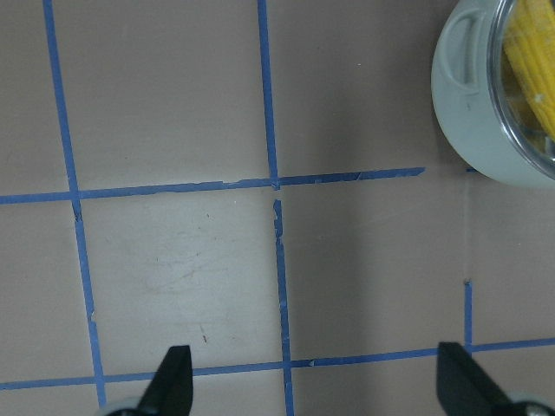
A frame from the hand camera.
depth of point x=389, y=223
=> 50.1cm
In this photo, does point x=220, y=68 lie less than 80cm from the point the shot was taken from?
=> yep
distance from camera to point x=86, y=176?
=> 47.7cm
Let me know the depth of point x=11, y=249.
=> 48.6cm
